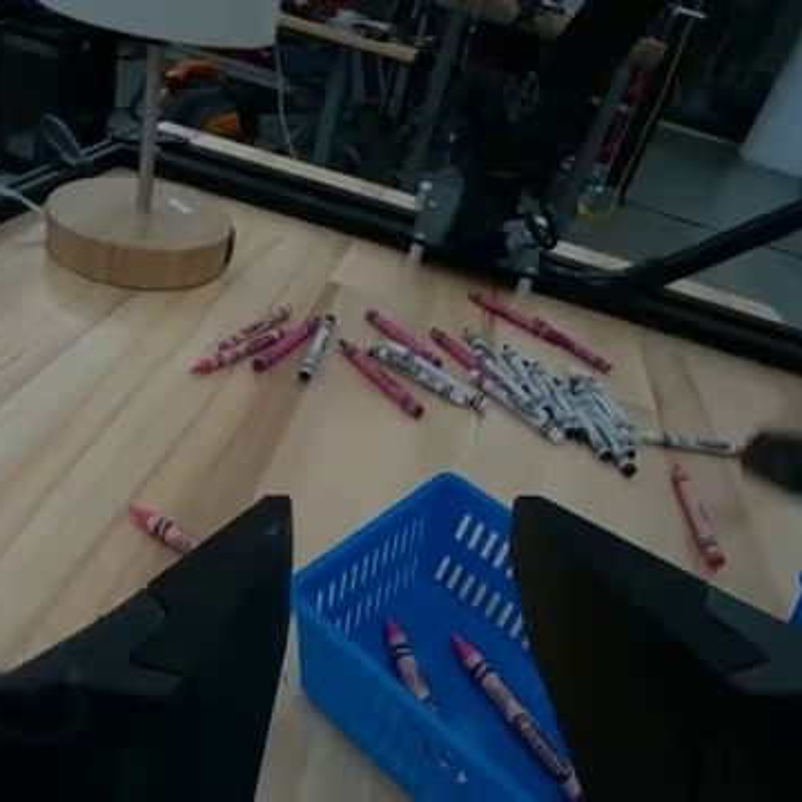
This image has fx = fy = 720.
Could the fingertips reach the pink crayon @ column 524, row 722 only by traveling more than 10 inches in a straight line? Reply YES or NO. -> NO
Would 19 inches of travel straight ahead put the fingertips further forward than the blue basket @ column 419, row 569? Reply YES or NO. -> YES
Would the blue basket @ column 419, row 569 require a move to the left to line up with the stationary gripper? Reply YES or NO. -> YES
